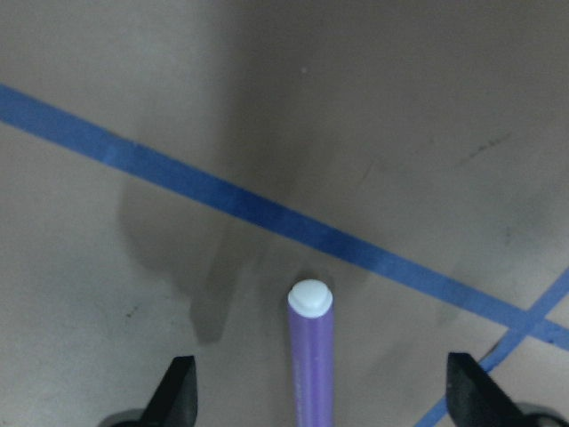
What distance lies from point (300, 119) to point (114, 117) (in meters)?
0.051

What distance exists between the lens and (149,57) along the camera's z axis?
105 mm

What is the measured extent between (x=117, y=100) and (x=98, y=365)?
0.101 meters

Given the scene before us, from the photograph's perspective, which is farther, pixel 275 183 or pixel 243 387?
pixel 243 387

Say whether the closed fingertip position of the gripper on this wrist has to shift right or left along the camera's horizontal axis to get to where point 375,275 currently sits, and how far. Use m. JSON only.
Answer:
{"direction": "right", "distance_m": 0.020}

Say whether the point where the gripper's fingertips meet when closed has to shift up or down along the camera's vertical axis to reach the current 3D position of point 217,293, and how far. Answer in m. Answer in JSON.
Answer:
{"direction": "up", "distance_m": 0.030}

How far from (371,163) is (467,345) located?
0.323 feet

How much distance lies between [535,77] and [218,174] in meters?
0.097

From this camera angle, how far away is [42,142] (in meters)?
0.112

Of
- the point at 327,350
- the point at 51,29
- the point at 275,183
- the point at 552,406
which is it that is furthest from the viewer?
the point at 552,406

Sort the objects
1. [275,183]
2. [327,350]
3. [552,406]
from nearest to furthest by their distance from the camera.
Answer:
[275,183], [327,350], [552,406]

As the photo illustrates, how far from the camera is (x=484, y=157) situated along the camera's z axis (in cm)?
13.0

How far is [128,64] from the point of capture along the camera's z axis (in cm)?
10.5

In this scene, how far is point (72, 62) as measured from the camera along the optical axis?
103 mm

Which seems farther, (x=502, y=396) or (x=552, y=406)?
(x=552, y=406)

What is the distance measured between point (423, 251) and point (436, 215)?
0.048 feet

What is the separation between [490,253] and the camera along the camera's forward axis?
0.150 metres

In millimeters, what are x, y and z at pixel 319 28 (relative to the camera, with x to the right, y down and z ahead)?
(8, -48, 106)

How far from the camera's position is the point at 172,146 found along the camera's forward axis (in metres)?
0.117

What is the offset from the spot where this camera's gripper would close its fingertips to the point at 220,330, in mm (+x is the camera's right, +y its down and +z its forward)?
(-37, -15, -7)

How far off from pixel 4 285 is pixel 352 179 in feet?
0.383

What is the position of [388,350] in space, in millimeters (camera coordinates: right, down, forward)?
(42, 56, 169)

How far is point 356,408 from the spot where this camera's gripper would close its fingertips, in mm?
44

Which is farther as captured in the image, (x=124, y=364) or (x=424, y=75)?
(x=124, y=364)

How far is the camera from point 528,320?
170 mm

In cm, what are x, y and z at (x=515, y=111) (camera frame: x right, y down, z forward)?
(6.9, -3.1, 12.4)

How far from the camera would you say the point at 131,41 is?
10.2cm
